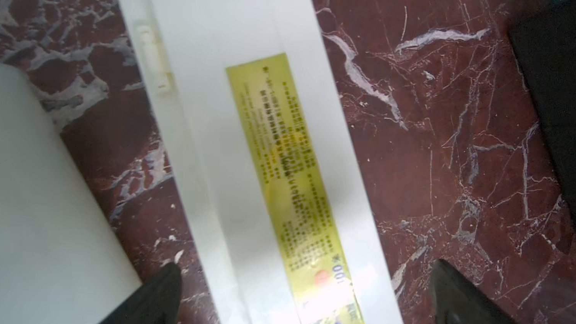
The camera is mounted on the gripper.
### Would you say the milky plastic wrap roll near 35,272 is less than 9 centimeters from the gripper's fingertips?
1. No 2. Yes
1

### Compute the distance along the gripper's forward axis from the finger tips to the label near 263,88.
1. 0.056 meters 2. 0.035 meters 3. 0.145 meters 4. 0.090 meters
1

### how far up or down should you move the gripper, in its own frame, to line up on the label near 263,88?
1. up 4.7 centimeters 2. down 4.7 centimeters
1

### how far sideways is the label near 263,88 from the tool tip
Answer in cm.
left 2.0 centimeters

